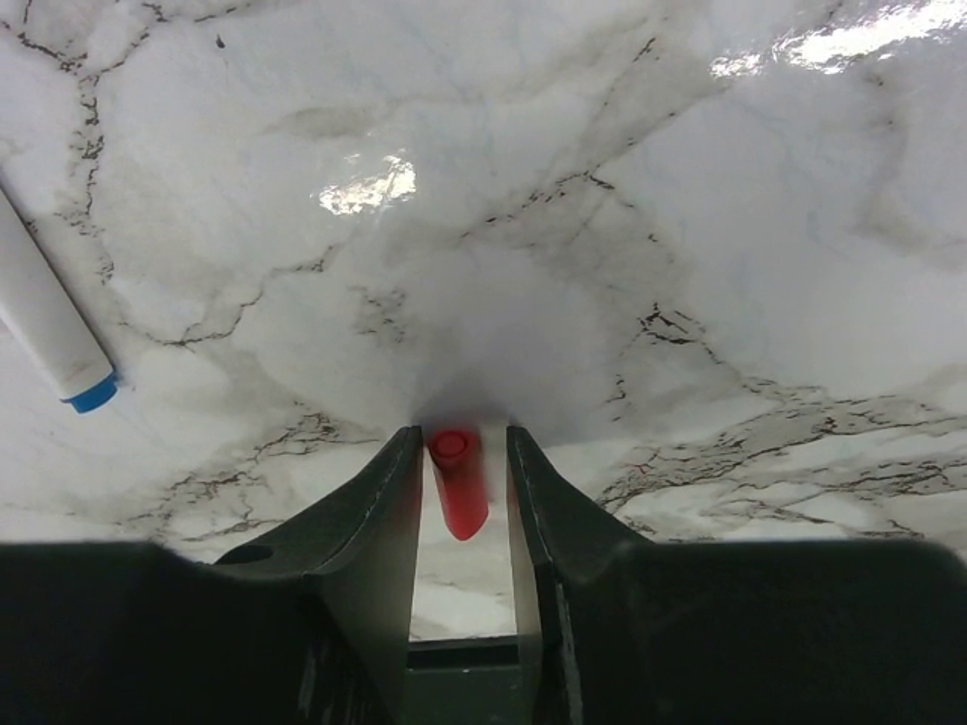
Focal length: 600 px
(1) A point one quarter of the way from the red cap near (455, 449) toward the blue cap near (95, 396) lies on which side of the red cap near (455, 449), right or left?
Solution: Left.
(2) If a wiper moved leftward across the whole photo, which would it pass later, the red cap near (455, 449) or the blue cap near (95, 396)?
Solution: The blue cap.
